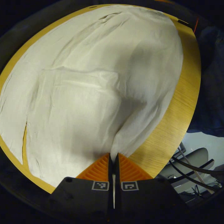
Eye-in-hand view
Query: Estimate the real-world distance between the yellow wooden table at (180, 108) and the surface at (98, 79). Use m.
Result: Best guess: 0.13 m.
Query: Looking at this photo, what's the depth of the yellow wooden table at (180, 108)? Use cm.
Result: That's 12 cm.
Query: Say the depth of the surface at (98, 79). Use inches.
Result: 5 in, roughly.
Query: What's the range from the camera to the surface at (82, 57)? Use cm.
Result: Approximately 14 cm.
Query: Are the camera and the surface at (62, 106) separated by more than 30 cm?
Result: no
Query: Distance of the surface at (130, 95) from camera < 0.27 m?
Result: yes
